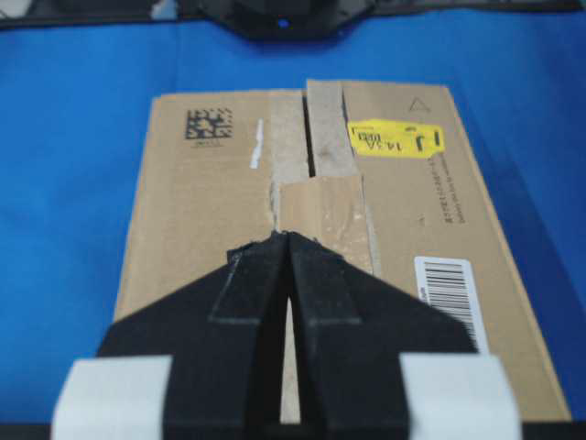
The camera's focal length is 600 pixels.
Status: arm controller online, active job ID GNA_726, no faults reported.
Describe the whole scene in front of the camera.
A flat brown cardboard box lies on a blue surface, with strips of tape and a smaller piece of brown cardboard or similar material on top. The box has a yellow label, a white barcode label and a printed square code. Dark gripper fingers with pale parts at the sides reach in from the bottom of the view.
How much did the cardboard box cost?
Can't tell from the photo.
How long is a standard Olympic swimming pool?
50 metres.
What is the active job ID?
The active job ID is GNA_726.
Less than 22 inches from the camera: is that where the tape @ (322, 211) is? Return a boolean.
true
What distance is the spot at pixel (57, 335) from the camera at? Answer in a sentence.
I'd say 16.2 inches.
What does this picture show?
It shows a dark gripper over a labelled brown cardboard box on a blue surface.
